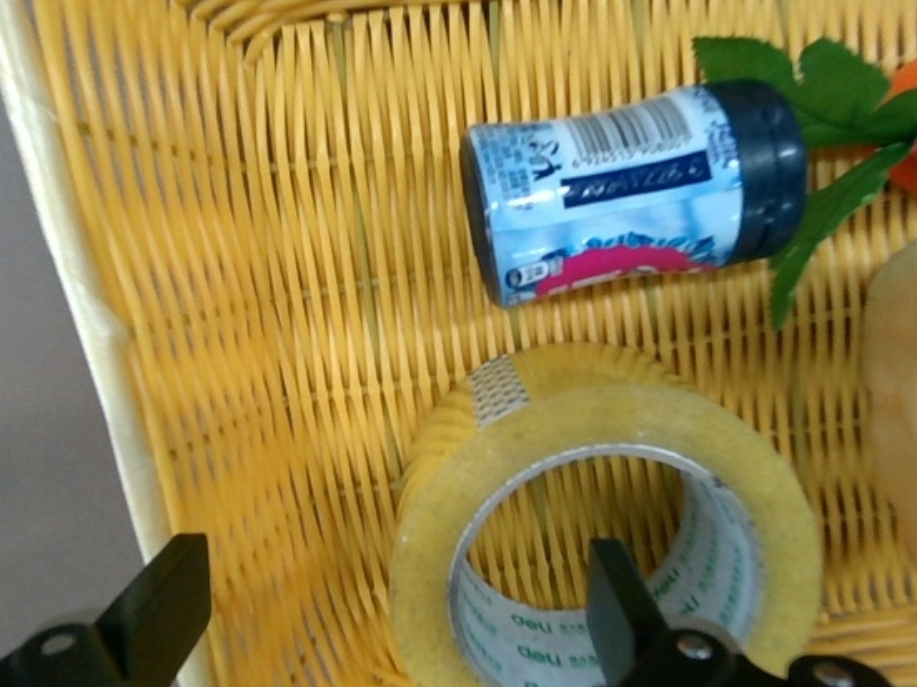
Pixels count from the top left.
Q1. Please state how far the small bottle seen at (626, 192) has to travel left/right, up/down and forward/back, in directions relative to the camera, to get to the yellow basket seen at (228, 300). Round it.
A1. left: 10 centimeters / down: 2 centimeters / forward: 3 centimeters

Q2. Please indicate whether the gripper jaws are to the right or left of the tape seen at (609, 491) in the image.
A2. left

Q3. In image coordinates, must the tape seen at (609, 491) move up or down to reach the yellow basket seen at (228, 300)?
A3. up

